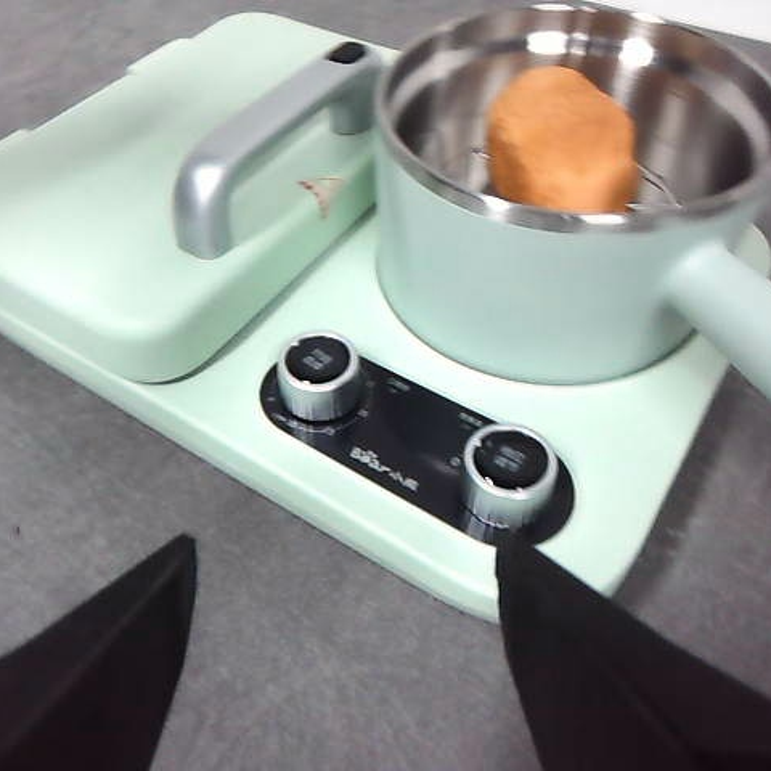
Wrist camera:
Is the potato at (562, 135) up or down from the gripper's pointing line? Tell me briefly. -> You'd move up.
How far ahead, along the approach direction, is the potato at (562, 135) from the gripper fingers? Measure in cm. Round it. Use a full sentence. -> The axial distance from the jaws to the potato at (562, 135) is 19 centimeters.
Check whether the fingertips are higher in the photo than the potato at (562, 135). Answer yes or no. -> No.
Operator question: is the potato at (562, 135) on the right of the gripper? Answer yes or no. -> Yes
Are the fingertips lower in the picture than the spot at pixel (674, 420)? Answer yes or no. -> Yes.
